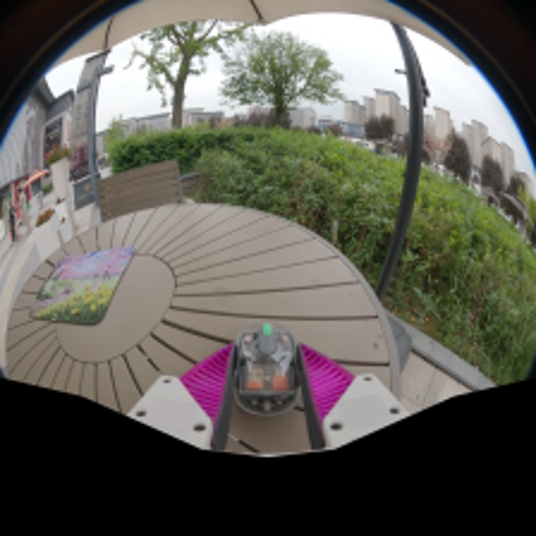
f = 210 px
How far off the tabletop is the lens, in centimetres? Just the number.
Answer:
19.8
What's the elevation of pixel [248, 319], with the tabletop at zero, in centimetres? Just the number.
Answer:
0.0
